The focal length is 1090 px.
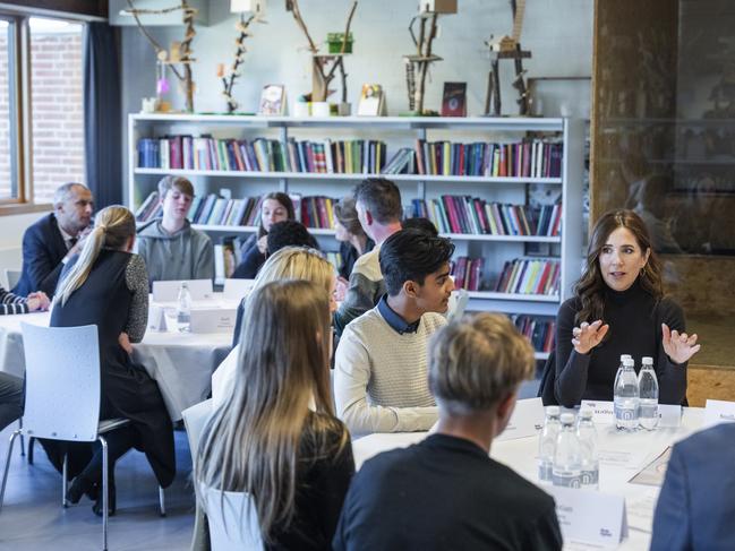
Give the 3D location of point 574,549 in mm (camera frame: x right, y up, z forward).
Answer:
(438, -580, 2314)

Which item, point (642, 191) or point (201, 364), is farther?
point (642, 191)

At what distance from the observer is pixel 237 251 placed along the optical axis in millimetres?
8406

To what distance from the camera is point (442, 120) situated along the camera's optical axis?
7711mm

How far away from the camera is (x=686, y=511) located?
1.78m

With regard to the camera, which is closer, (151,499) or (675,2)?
(151,499)

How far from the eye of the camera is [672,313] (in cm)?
387

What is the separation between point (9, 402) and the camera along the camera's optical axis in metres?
4.91

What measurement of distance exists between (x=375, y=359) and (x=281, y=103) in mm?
5188

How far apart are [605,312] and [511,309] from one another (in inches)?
160

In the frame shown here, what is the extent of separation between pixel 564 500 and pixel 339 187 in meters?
6.22

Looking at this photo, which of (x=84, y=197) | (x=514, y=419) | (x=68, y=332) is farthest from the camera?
(x=84, y=197)

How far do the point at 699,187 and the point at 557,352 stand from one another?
3.33 meters

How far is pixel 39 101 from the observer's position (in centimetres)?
861

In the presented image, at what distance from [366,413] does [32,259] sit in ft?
11.3

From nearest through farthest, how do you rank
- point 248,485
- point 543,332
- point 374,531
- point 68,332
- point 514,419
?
point 374,531 → point 248,485 → point 514,419 → point 68,332 → point 543,332

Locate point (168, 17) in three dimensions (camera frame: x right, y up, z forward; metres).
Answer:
(-1.53, 1.98, 8.39)

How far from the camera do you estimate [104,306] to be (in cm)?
466

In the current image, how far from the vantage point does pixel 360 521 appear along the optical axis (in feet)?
6.31

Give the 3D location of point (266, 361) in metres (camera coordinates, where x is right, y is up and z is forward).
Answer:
(-0.22, -0.19, 2.37)

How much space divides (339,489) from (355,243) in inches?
140

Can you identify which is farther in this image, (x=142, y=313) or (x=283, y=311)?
(x=142, y=313)

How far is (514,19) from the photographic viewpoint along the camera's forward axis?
7609 millimetres
